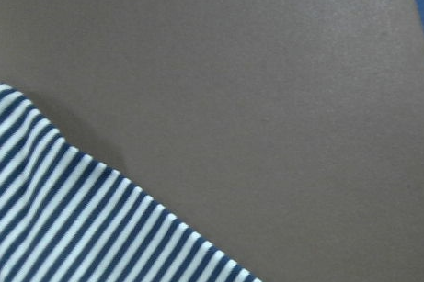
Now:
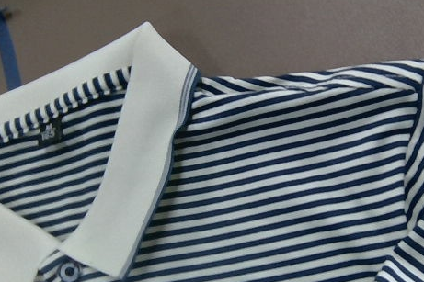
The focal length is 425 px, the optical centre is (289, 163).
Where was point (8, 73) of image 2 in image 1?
out of view
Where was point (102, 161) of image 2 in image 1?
out of view
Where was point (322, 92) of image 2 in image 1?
out of view
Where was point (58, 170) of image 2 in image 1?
out of view
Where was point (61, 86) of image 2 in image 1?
out of view
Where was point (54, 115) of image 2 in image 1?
out of view
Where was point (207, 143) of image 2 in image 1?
out of view
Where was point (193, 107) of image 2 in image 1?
out of view
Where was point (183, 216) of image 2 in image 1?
out of view
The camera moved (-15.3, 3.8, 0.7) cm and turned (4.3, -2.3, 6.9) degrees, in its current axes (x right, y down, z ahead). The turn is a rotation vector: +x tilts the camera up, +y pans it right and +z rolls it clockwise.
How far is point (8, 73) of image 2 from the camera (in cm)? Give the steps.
Match in image 1: out of view, so can't triangulate
Estimated depth ≈ 25.6 cm
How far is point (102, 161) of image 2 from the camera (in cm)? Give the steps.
Match in image 1: out of view, so can't triangulate
Estimated depth ≈ 22.9 cm
